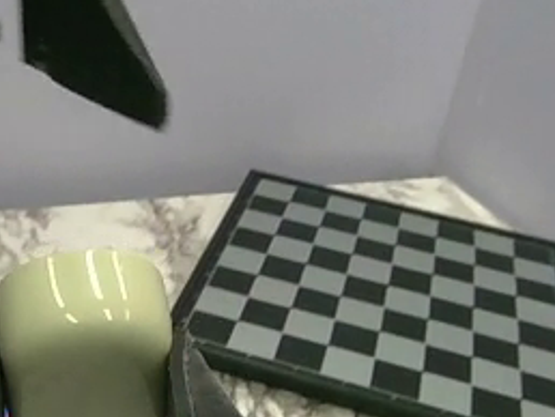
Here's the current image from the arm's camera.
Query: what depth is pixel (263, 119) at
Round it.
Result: About 36 inches.
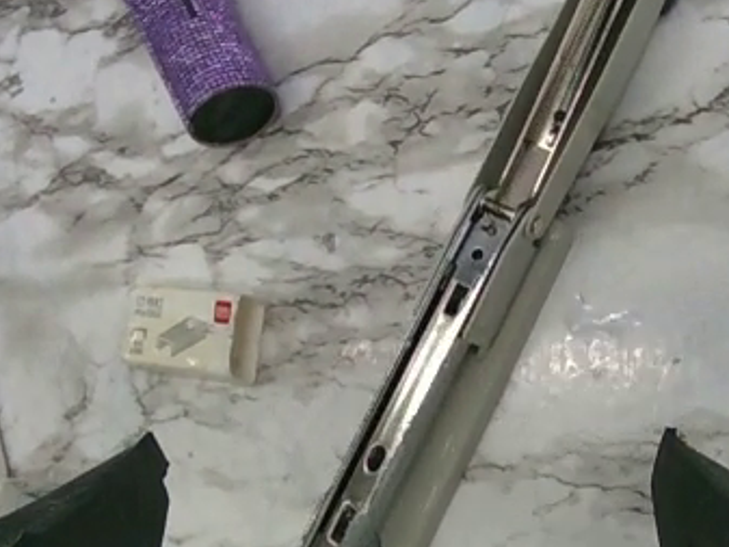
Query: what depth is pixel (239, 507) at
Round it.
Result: About 13 inches.
